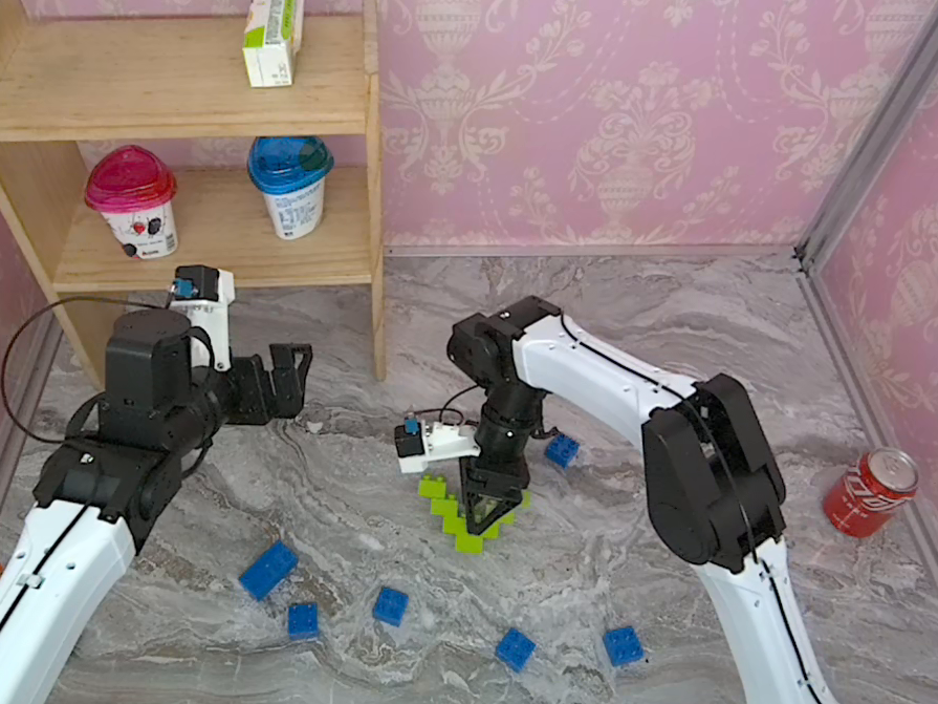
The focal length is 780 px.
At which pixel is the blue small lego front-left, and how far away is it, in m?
(302, 619), 0.855 m
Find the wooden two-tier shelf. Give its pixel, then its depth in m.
(31, 123), 0.740 m
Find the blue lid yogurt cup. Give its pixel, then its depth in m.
(293, 170), 0.878 m
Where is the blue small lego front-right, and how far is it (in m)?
(625, 647), 0.835 m
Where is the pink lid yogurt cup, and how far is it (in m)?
(133, 186), 0.847 m
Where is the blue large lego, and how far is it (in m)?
(277, 560), 0.900 m
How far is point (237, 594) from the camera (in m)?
0.891
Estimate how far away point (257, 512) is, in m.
0.954
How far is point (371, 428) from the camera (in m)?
1.029
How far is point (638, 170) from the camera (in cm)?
114.2
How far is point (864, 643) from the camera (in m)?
0.851
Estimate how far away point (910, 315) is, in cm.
104.3
